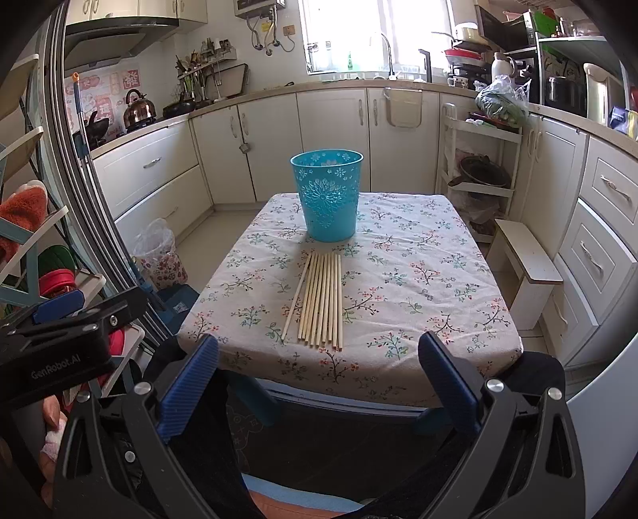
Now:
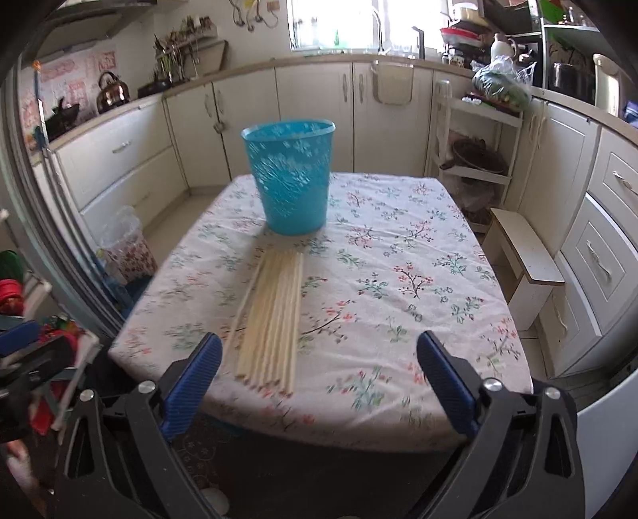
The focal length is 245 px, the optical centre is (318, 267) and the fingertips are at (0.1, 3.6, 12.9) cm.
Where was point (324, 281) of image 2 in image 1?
[358, 274]
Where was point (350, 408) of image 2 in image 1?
[384, 357]
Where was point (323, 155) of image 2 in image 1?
[354, 179]
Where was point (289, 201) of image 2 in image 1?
[329, 214]
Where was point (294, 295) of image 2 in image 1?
[337, 284]
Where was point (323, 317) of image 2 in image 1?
[360, 298]
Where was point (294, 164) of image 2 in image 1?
[334, 186]
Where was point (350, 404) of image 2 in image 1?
[384, 354]
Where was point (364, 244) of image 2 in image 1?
[387, 248]
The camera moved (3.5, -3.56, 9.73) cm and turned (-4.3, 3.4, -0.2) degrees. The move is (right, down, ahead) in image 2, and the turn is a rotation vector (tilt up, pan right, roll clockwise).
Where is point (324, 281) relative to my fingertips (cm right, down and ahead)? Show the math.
Match in image 1: (358, 274)
Lens distortion: small
Without the rotation = (358, 274) rotated by (4.3, -3.4, 0.2) degrees = (343, 256)
Shift in y = 256 − 281 = -25 px
Pixels from centre = 256 − 267 = -11 px
Depth = (focal length × move down − pixels from centre × move ahead) / shift = (245 × (-3.56) − (-11) × 9.73) / (-25) = (-872.2 − (-107.03)) / (-25) = -765.17 / (-25) = 30.6 cm
Right of the camera = (x − centre x) × depth / focal length = (324 − 318) × 30.6 / 245 = 0.7 cm
Down from the camera = (y − centre y) × depth / focal length = (281 − 267) × 30.6 / 245 = 1.7 cm
From the fingertips = (right, down, depth) − fingertips = (0.7, 1.7, 30.6) − (0.1, 3.6, 12.9) = (0.6, -1.9, 17.7) cm
Between the fingers? no
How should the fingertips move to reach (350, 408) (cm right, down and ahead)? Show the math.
Match in image 1: (384, 357)
Lens distortion: too large to triangulate
Depth ≈ 18.6 cm
Right of the camera ≈ 2.8 cm
Down from the camera ≈ 12.2 cm
From the fingertips = (right, down, depth) − fingertips = (2.8, 12.2, 18.6) − (0.1, 3.6, 12.9) = (2.7, 8.6, 5.7) cm
Between the fingers? no
